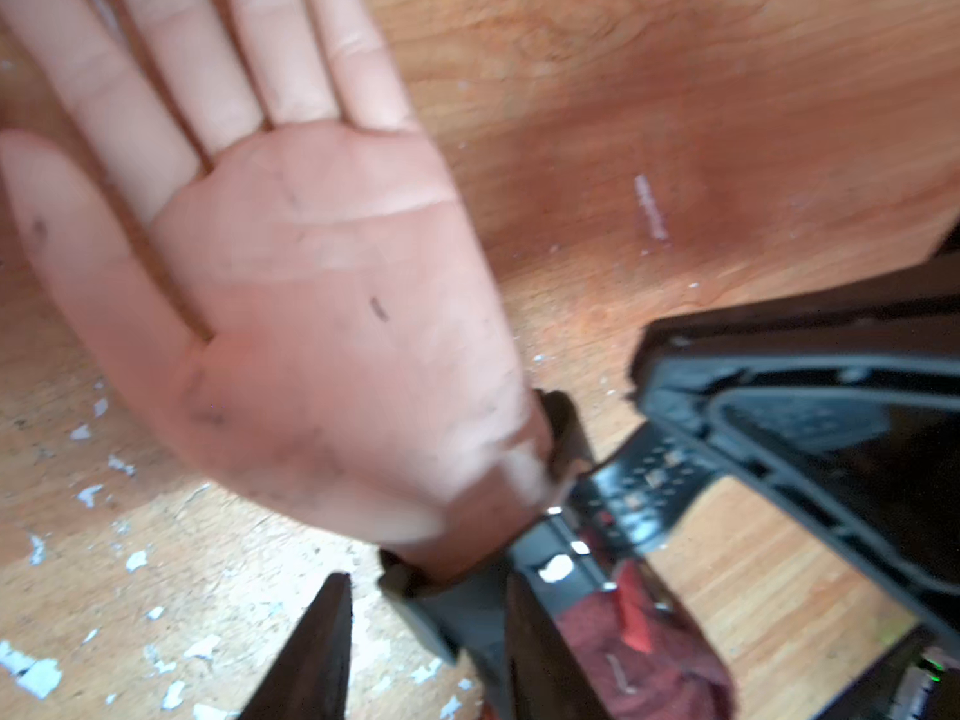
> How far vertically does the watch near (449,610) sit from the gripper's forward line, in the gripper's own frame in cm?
Looks like 1.2cm down.
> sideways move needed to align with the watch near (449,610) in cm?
Maybe 0.6cm right.
